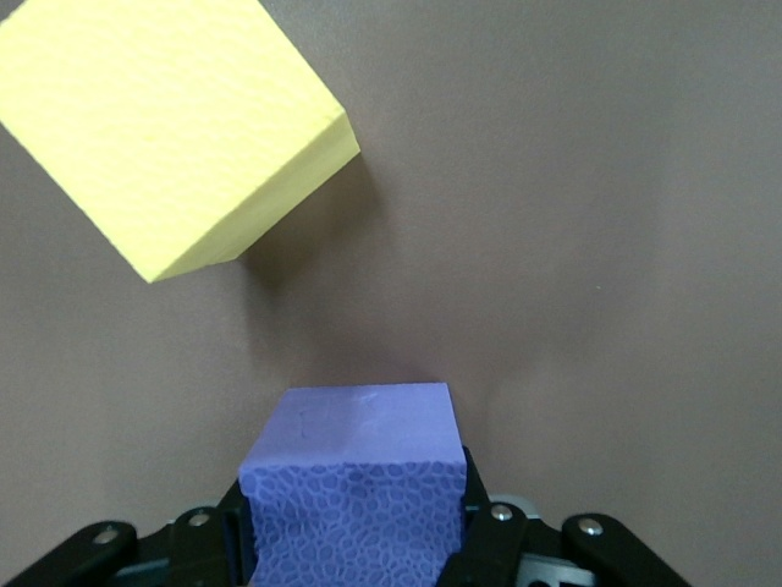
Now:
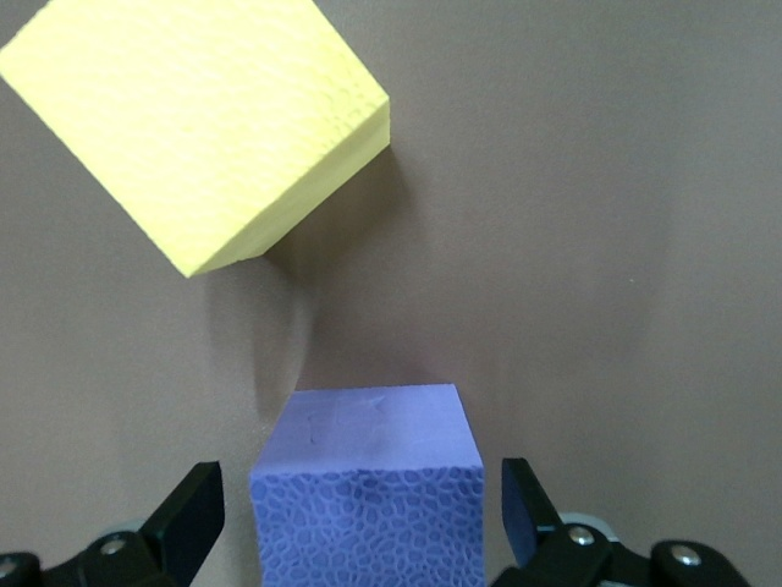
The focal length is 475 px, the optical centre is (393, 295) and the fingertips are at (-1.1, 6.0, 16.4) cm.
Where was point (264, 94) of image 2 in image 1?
[222, 106]
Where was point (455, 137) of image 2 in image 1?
[424, 146]
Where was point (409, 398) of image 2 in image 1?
[401, 395]
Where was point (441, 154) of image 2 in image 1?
[411, 162]
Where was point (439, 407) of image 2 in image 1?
[428, 405]
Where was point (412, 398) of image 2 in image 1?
[403, 395]
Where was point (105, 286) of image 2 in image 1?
[80, 288]
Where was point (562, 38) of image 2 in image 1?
[530, 50]
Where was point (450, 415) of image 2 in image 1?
[438, 412]
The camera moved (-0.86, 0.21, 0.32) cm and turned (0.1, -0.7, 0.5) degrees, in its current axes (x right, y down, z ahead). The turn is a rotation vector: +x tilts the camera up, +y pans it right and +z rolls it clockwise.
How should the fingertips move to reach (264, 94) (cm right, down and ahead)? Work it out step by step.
Same point in image 1: (222, 106)
Lens distortion: small
Without the rotation = (222, 106) rotated by (-0.1, 0.7, -0.5) degrees = (227, 109)
Shift in x = 227 - 264 = -37 px
Pixels from centre = 227 - 393 = -166 px
Depth = (focal length * move right - pixels from centre * move ahead) / shift = (475 * (-0.86) - (-166) * 0.32) / (-37) = (-408.5 - (-53.12)) / (-37) = -355.38 / (-37) = 9.6 cm
Right of the camera = (x - centre x) * depth / focal length = (264 - 393) * 9.6 / 475 = -2.6 cm
Down from the camera = (y - centre y) * depth / focal length = (94 - 295) * 9.6 / 475 = -4.1 cm
Offset = (right, down, depth) - fingertips = (-2.6, -4.1, 9.6) - (-1.1, 6.0, 16.4) = (-1.5, -10.1, -6.8) cm
If I closed now, would that point be between the fingertips? no
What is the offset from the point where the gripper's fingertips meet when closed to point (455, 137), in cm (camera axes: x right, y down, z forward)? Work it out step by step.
Same point in image 1: (424, 146)
Lens distortion: small
Without the rotation = (424, 146) rotated by (-0.1, 0.7, -0.5) degrees = (429, 146)
Shift in x = 429 - 455 = -26 px
Pixels from centre = 429 - 393 = 36 px
Depth = (focal length * move right - pixels from centre * move ahead) / shift = (475 * (-0.86) - 36 * 0.32) / (-26) = (-408.5 - 11.52) / (-26) = -420.02 / (-26) = 16.2 cm
Right of the camera = (x - centre x) * depth / focal length = (455 - 393) * 16.2 / 475 = 2.1 cm
Down from the camera = (y - centre y) * depth / focal length = (137 - 295) * 16.2 / 475 = -5.4 cm
Offset = (right, down, depth) - fingertips = (2.1, -5.4, 16.2) - (-1.1, 6.0, 16.4) = (3.2, -11.4, -0.2) cm
If I closed now, would that point be between the fingertips? no
